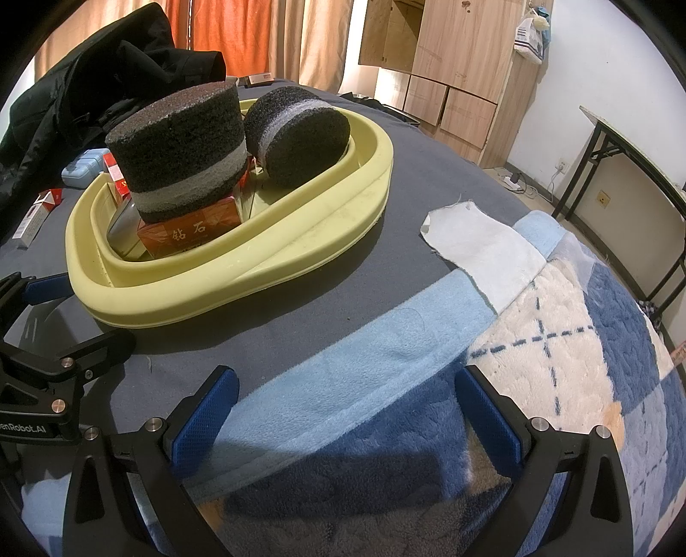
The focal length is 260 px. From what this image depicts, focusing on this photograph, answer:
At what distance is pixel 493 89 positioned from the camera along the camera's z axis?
0.935 m

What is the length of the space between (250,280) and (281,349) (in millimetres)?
34

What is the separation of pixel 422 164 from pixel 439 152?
0.045m

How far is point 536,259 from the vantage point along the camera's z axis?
0.459ft

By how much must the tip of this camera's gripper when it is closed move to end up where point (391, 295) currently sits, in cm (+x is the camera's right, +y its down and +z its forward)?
(2.3, -3.4, 0.4)

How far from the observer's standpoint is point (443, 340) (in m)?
0.113

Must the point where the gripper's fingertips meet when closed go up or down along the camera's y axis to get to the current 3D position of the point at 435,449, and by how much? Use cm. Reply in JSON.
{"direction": "down", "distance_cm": 2.5}

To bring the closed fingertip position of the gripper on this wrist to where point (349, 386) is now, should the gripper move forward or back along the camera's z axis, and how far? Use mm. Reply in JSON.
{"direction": "back", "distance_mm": 29}

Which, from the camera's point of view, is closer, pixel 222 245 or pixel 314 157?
pixel 222 245

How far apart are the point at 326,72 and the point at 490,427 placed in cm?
214.5

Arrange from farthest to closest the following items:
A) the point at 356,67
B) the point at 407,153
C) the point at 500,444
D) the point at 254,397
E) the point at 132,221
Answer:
1. the point at 356,67
2. the point at 407,153
3. the point at 132,221
4. the point at 254,397
5. the point at 500,444

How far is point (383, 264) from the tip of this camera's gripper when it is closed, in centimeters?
5.7

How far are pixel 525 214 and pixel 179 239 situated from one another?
0.828ft

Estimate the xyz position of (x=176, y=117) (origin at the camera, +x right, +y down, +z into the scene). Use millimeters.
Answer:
(-61, -63, 67)

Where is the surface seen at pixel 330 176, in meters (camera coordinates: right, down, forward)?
(-0.007, -0.062, 0.137)

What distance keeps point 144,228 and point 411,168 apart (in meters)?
0.204

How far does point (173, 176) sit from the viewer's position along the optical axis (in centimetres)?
8.6

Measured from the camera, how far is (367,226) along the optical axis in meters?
0.127

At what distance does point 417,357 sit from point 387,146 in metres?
0.126

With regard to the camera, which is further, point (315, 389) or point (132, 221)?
point (132, 221)

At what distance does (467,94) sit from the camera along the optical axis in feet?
3.530

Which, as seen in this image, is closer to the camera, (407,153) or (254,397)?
(254,397)

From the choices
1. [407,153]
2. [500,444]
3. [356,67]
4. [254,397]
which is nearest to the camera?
[500,444]

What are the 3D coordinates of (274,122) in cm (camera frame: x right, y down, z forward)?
(-4.4, -10.5, 13.9)

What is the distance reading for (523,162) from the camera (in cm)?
129.8

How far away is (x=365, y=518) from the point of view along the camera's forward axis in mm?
69

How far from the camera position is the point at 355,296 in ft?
0.432
